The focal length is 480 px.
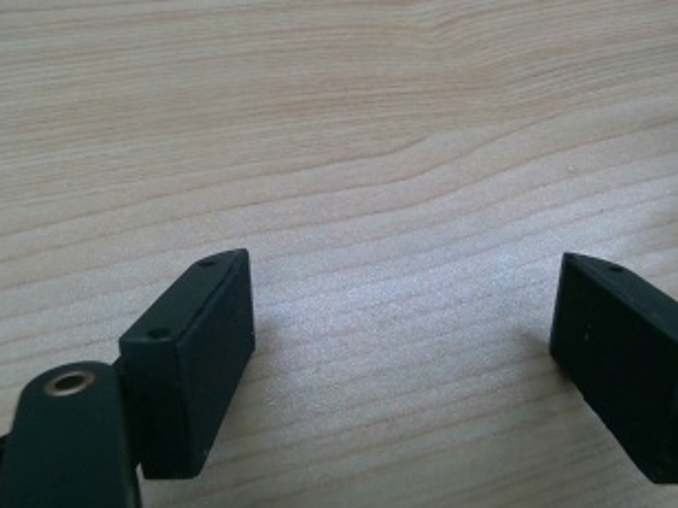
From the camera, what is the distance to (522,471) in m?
0.091

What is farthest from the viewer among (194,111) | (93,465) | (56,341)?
(194,111)

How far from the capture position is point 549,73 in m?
0.147

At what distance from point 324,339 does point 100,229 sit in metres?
0.064

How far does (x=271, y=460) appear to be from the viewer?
0.093 m

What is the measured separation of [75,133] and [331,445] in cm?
11.2

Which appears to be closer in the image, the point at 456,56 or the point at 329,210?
the point at 329,210

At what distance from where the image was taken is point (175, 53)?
15.4 centimetres

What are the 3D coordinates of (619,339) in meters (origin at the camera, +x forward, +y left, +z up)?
(0.069, -0.042, -0.013)

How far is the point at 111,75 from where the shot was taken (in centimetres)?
14.9

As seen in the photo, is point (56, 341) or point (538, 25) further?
point (538, 25)

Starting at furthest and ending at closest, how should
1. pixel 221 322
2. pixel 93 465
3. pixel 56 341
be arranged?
pixel 56 341 > pixel 221 322 > pixel 93 465

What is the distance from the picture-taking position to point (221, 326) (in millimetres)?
78

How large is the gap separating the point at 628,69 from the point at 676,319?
0.119m

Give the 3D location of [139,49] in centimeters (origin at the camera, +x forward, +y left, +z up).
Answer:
(15.6, 6.4, 6.6)

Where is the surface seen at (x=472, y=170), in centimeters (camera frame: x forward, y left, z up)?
(12.9, -3.6, 2.3)

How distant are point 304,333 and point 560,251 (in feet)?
0.215

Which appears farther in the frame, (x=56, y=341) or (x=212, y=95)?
(x=212, y=95)

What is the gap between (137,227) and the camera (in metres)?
0.121

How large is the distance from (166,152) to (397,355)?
0.275ft

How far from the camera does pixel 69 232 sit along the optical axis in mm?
121

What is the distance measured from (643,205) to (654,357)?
0.076 metres

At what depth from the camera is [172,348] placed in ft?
0.210
